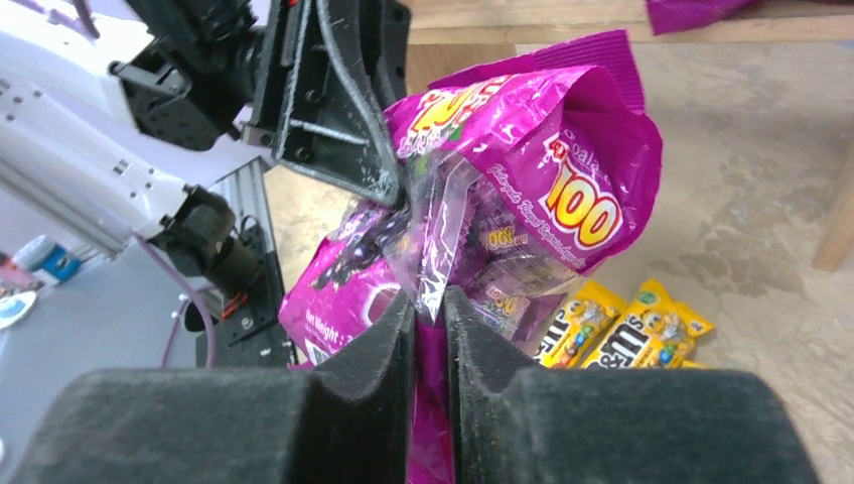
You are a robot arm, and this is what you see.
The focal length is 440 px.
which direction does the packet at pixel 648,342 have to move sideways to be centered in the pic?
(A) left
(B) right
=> A
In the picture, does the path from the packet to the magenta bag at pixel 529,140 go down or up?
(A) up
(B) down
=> A
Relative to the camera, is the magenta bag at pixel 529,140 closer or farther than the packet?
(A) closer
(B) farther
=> A
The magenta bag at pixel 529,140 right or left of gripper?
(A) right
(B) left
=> A
